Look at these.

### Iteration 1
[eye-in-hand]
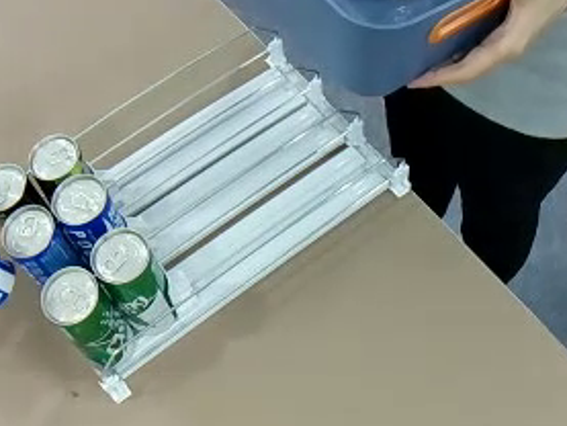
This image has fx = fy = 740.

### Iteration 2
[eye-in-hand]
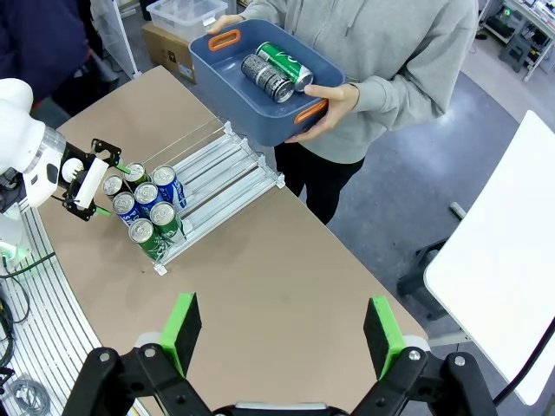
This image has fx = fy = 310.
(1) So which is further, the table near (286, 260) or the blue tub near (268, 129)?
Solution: the table
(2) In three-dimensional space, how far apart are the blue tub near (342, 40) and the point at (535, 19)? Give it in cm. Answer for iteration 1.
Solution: 14.8 cm
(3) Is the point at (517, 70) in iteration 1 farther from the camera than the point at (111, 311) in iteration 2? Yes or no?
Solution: yes
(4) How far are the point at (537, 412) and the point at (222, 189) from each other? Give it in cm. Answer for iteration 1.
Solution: 40.2 cm
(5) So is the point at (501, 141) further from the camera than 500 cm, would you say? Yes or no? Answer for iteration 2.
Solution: no
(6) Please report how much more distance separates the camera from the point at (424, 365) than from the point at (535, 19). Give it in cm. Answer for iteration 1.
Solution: 17.6 cm
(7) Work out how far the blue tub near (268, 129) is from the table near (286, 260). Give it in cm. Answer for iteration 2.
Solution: 32.4 cm
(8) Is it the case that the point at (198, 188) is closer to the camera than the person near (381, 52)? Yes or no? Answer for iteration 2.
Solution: no
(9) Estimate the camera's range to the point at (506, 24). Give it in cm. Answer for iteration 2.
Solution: 299.0 cm
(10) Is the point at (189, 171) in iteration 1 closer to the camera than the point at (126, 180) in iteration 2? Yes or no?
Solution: no
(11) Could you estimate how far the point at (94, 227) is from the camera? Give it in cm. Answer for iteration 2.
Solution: 71.5 cm
